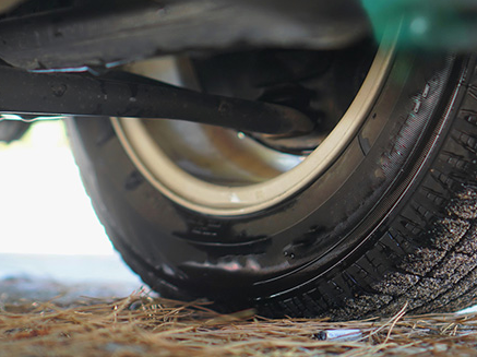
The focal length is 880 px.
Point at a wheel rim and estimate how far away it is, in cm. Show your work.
Location: (233, 154)
Opposite edges: (136, 165), (355, 134)
Apparent span = √((355 − 136)² + (165 − 134)²) = 221 px
True span ≈ 24.1 cm
Distance from the camera = focal length × true span / apparent span = 880 × 24.1 / 221 = 96.0 cm
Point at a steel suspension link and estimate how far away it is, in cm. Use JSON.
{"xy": [84, 95], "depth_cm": 76.8}
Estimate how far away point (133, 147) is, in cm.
97.6
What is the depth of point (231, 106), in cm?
83.0
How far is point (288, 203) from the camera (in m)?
0.803
